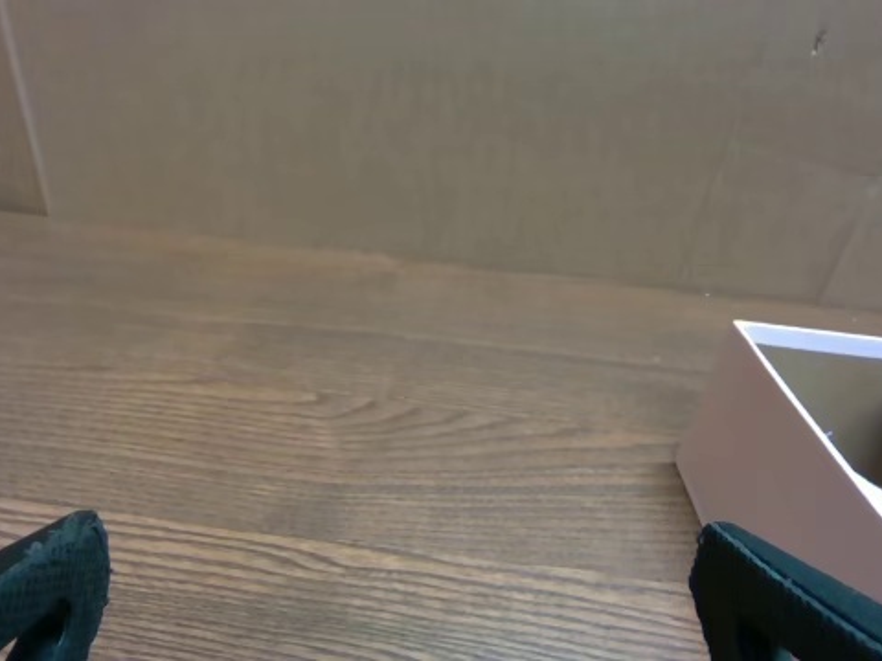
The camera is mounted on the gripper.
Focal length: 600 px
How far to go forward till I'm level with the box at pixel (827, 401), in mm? 219
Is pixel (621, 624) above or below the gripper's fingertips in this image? below
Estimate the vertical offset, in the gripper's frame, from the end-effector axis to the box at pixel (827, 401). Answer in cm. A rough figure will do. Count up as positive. -11
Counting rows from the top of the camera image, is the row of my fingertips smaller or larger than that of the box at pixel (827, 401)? larger
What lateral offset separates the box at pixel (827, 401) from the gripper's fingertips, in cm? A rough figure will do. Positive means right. +24
